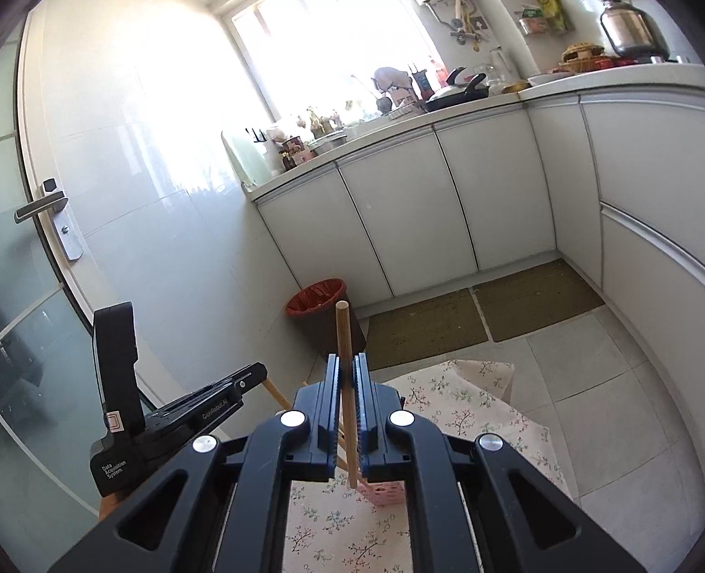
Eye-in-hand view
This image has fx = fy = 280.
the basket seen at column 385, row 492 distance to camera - 337 millimetres.
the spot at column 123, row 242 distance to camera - 540 millimetres.
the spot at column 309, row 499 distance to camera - 417 millimetres.
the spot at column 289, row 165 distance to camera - 1497 millimetres.
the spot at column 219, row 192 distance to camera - 962 millimetres.
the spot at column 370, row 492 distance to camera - 339 millimetres.
